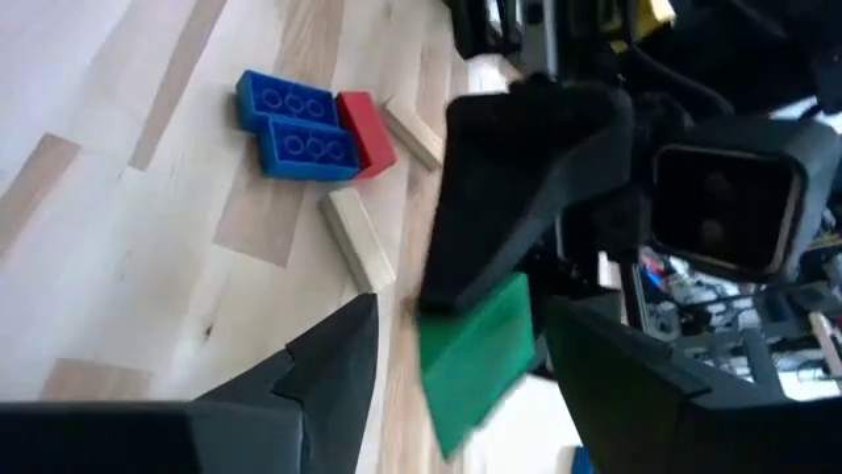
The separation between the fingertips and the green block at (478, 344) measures 9 mm.
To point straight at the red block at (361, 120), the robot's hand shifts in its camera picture up.
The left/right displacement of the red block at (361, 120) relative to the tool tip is 63 mm to the left.
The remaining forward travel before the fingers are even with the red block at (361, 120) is 232 mm.
